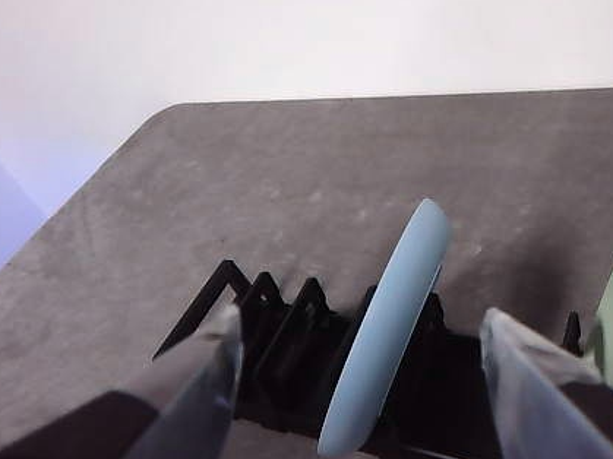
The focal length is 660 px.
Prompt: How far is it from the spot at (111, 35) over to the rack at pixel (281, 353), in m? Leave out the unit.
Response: 0.738

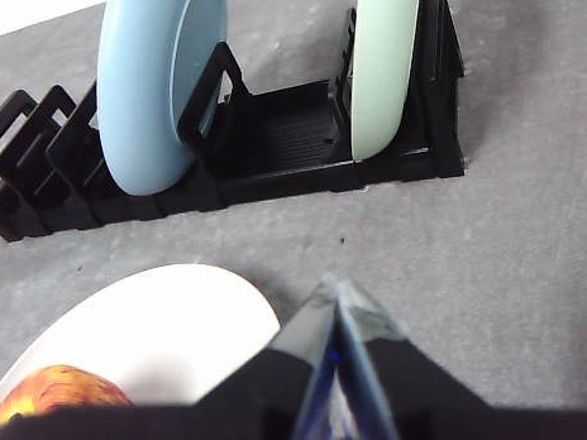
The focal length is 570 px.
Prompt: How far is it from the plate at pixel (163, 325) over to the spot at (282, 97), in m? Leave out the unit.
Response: 0.213

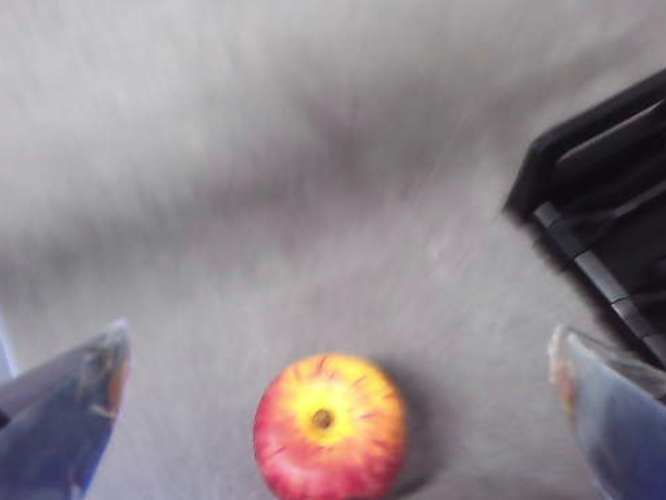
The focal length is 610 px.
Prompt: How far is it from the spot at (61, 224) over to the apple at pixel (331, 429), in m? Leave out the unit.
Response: 0.235

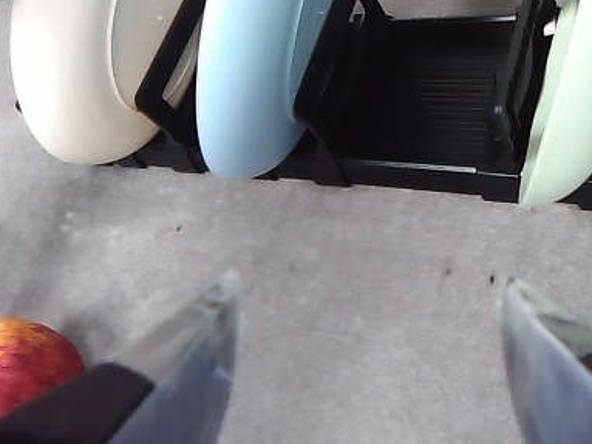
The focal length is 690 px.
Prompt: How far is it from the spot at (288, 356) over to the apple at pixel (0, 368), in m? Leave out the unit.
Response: 0.155

